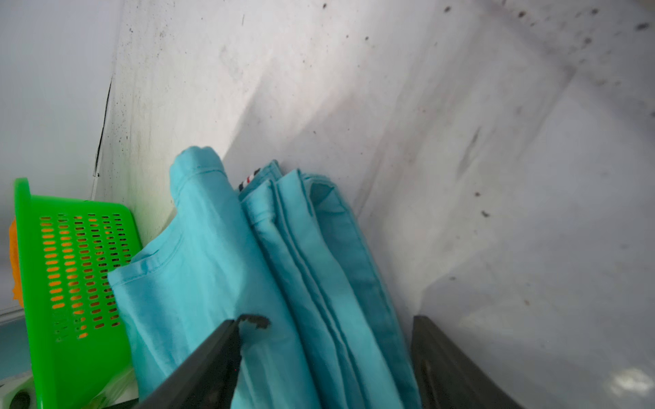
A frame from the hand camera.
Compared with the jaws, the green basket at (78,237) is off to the left.
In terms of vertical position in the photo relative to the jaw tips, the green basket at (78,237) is further up.
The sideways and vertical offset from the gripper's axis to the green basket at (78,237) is 27.4 centimeters to the left and 5.8 centimeters down.
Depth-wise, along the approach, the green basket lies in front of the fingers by 14.6 centimeters.
